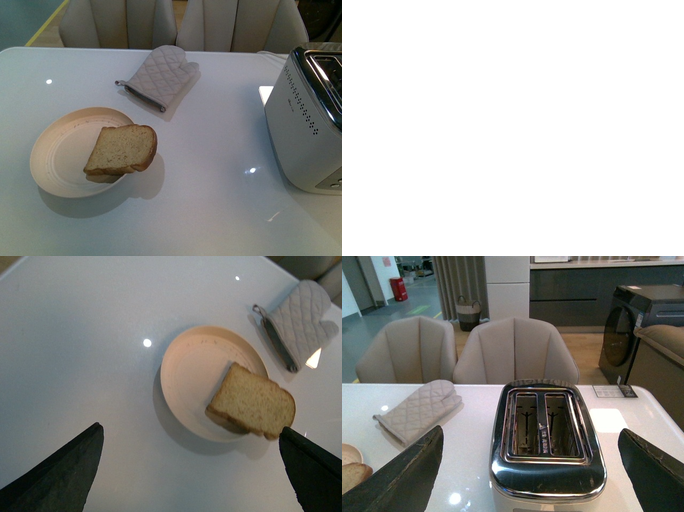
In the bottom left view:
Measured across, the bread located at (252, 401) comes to 13.4 cm.
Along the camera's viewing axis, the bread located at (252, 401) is 36.9 cm out.
